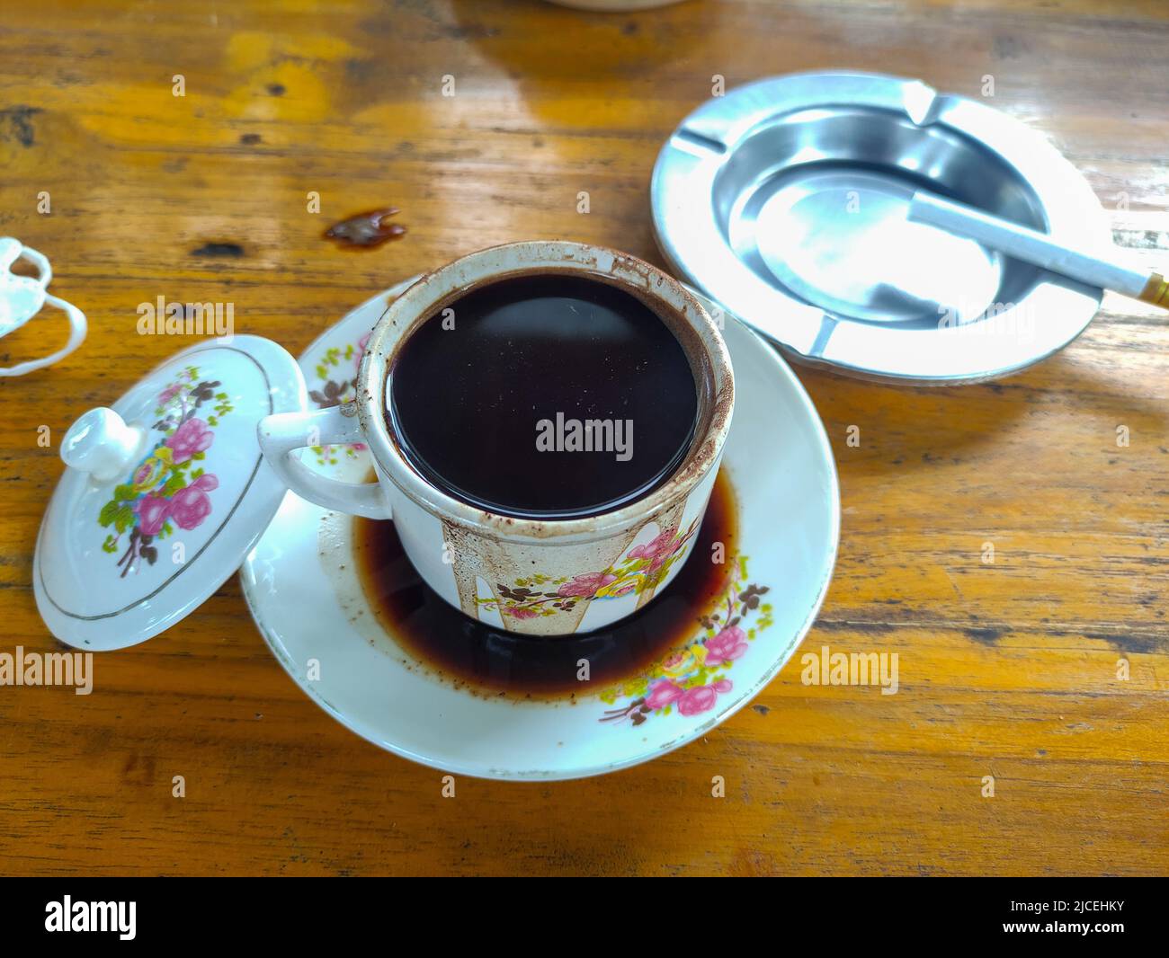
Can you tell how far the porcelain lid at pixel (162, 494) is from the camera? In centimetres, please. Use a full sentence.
The porcelain lid at pixel (162, 494) appears at a camera distance of 28.9 cm.
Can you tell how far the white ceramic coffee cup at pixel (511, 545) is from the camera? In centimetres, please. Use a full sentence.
The white ceramic coffee cup at pixel (511, 545) appears at a camera distance of 25.7 cm.
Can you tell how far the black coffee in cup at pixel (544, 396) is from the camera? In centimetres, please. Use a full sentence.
The black coffee in cup at pixel (544, 396) appears at a camera distance of 28.0 cm.
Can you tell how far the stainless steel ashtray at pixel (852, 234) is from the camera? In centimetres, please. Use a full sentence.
The stainless steel ashtray at pixel (852, 234) appears at a camera distance of 39.8 cm.
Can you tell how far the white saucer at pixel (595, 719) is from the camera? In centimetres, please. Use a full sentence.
The white saucer at pixel (595, 719) appears at a camera distance of 27.9 cm.
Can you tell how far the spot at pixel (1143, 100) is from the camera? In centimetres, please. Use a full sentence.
The spot at pixel (1143, 100) appears at a camera distance of 43.0 cm.
